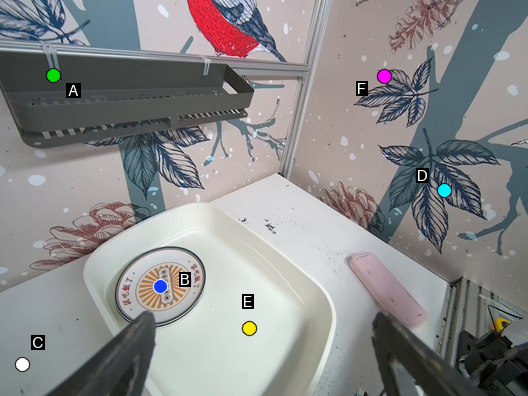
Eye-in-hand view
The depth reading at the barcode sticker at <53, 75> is 35.0 cm.
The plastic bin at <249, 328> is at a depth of 47.7 cm.
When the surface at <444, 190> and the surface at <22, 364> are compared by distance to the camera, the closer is the surface at <22, 364>.
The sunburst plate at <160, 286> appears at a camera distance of 49.7 cm.
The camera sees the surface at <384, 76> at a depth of 66.5 cm.
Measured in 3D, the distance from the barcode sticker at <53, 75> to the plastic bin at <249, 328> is 55.1 cm.
